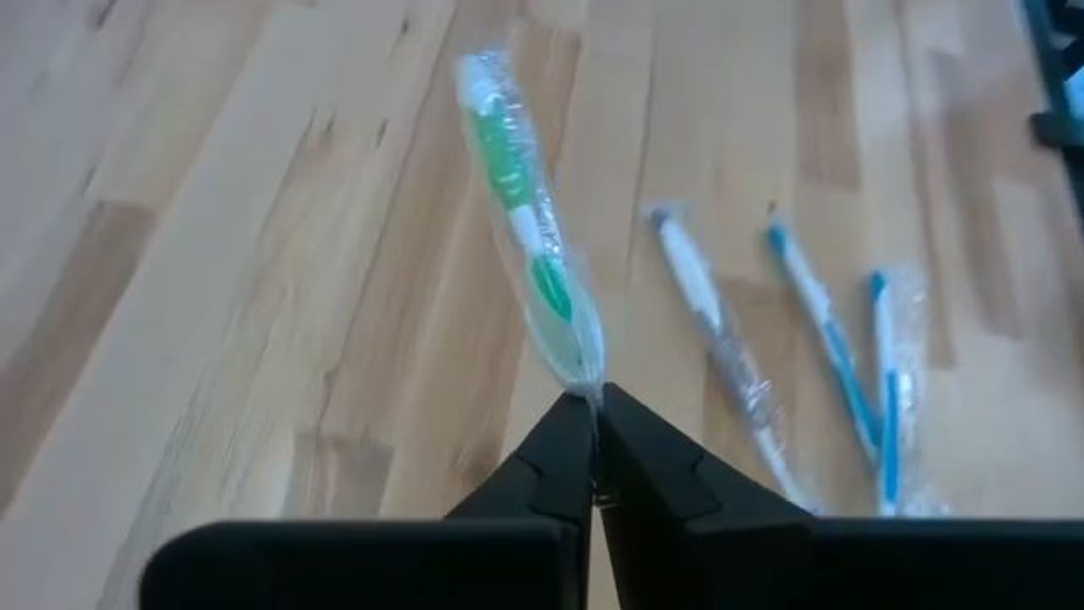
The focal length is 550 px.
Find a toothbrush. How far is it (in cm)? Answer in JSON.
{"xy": [785, 246], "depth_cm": 28.7}
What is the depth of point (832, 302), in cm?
28.4
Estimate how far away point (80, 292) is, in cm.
23.4
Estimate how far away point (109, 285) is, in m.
0.24
